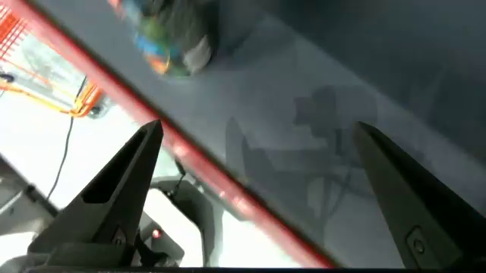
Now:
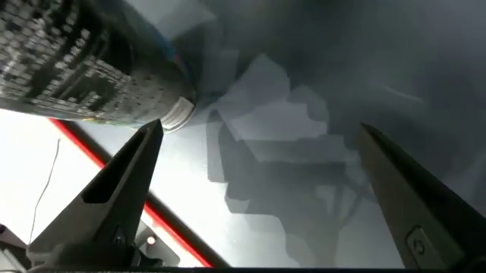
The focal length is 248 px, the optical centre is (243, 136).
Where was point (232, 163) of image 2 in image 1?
[238, 94]
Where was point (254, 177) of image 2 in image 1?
[256, 104]
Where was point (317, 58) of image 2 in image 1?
[305, 12]
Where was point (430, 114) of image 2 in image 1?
[398, 52]
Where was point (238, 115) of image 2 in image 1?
[242, 57]
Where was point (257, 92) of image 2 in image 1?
[258, 39]
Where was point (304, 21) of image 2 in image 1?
out of view
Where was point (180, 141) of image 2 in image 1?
[195, 78]
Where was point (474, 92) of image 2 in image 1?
[431, 35]
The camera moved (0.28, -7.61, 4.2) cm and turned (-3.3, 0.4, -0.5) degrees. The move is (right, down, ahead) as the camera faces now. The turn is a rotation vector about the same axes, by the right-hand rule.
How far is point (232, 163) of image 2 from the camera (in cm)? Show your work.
In image 1: (238, 94)
Lens distortion: small
With the camera's turn undone = (238, 94) rotated by (3.3, -0.4, 0.5) degrees = (237, 79)
Parallax in y = 79 - 163 = -84 px
Pixels from centre = 79 - 136 = -57 px
Depth = (focal length * move down - pixels from centre * move ahead) / parallax = (248 * (-7.61) - (-57) * 4.2) / (-84) = (-1887.28 - (-239.4)) / (-84) = -1647.88 / (-84) = 19.6 cm
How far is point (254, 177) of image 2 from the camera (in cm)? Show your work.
In image 1: (256, 104)
Lens distortion: small
With the camera's turn undone = (256, 104) rotated by (3.3, -0.4, 0.5) degrees = (255, 89)
Parallax in y = 89 - 177 = -88 px
Pixels from centre = 89 - 136 = -47 px
Depth = (focal length * move down - pixels from centre * move ahead) / parallax = (248 * (-7.61) - (-47) * 4.2) / (-88) = (-1887.28 - (-197.4)) / (-88) = -1689.88 / (-88) = 19.2 cm
